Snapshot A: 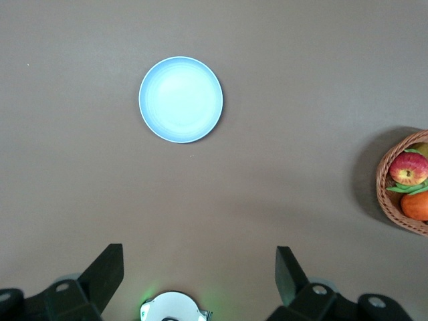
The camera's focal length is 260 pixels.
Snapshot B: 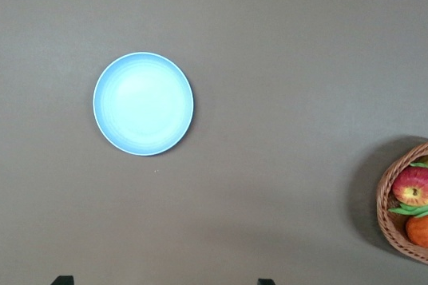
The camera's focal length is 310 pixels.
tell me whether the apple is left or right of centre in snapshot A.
right
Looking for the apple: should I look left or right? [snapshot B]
right
